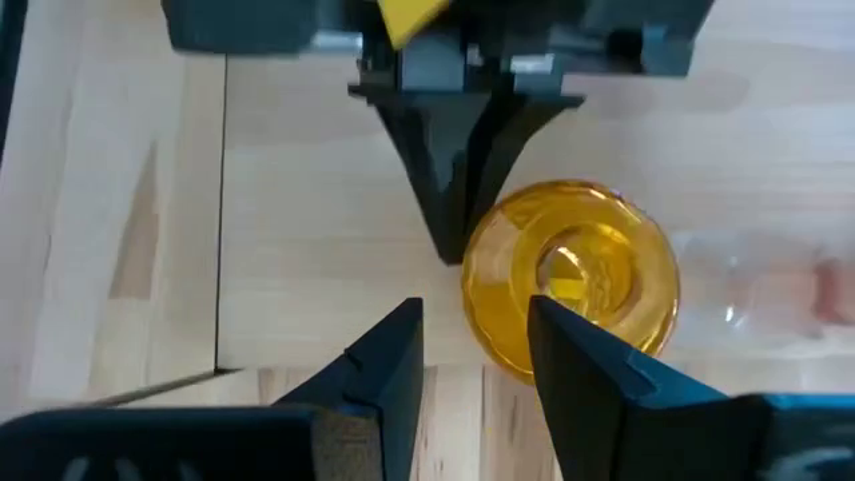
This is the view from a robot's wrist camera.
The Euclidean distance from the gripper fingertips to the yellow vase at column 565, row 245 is 5.6 cm.
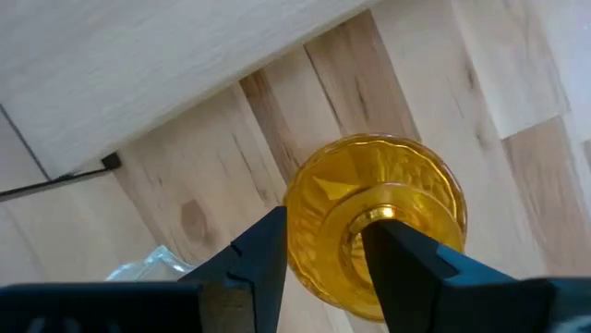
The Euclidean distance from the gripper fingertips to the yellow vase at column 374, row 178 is 2.3 cm.
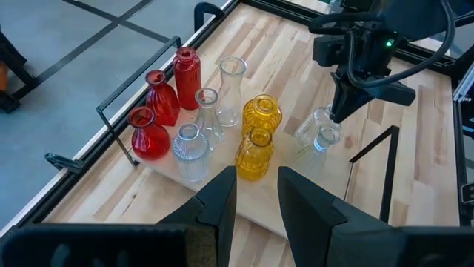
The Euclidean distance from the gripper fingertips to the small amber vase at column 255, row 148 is 26.6 cm.
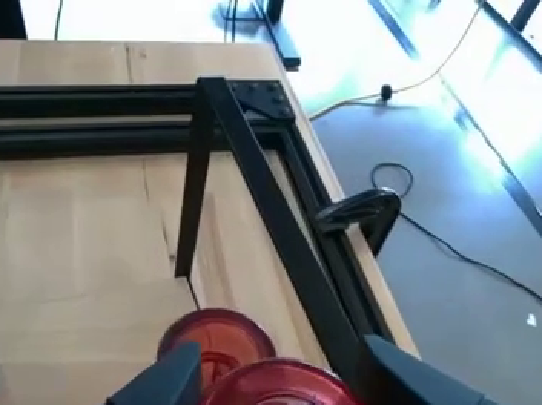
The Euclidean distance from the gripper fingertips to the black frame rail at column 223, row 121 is 10.7 cm.
